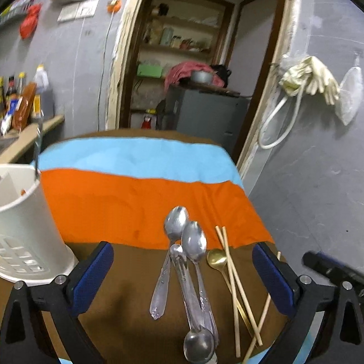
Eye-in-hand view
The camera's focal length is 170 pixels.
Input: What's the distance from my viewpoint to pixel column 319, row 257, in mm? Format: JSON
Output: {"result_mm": 125}
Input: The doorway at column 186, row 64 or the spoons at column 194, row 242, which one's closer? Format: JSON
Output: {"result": "spoons"}
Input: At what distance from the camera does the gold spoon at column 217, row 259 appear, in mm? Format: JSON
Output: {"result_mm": 205}
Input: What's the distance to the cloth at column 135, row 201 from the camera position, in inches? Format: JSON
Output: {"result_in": 10.9}
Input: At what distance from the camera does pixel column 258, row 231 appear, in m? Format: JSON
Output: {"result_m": 0.283}
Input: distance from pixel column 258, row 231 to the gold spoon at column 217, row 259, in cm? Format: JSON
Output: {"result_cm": 12.1}
